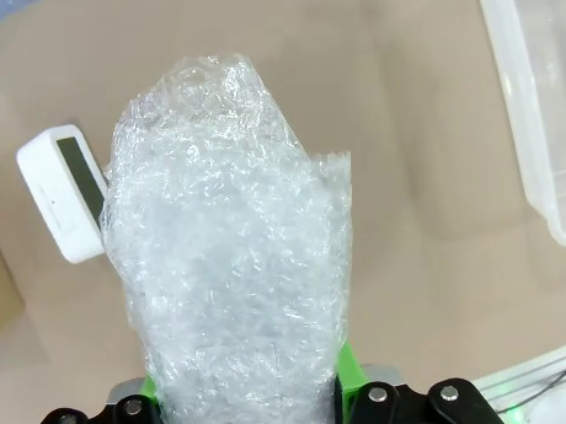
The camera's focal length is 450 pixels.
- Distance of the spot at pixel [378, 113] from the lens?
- about 44.3 centimeters
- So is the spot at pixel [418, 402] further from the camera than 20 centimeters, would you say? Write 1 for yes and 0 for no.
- 0
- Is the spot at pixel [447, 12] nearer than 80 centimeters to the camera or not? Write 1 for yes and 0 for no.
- 1
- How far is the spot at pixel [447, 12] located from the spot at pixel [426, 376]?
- about 42.2 centimeters
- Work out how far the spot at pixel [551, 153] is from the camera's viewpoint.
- about 44.2 centimeters
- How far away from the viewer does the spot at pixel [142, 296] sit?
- about 9.8 centimeters
